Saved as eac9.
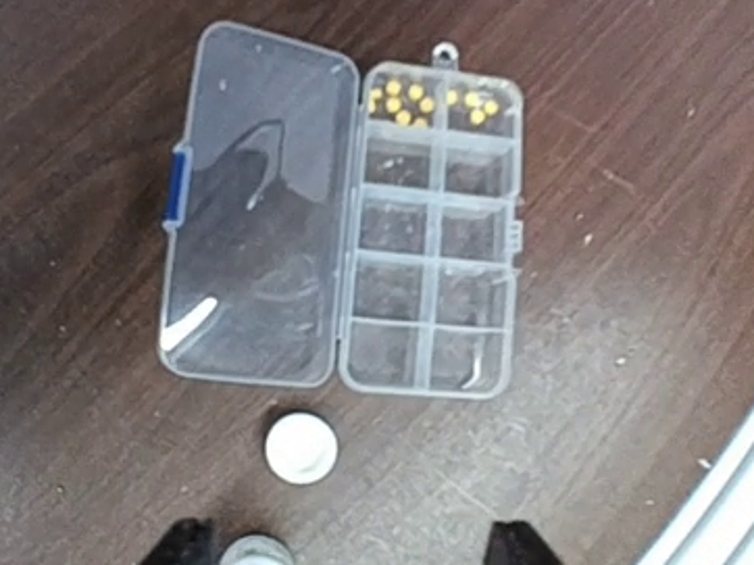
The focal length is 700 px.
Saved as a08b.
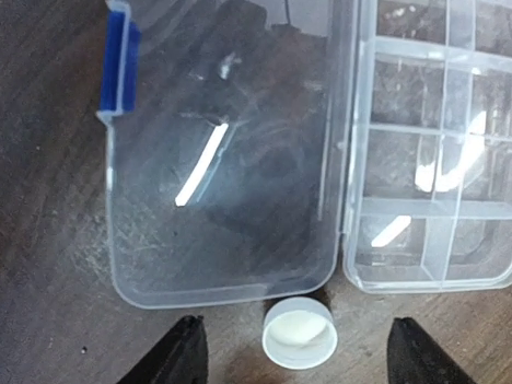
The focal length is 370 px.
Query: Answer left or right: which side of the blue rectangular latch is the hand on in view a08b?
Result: Right
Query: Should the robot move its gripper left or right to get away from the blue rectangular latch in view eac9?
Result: Right
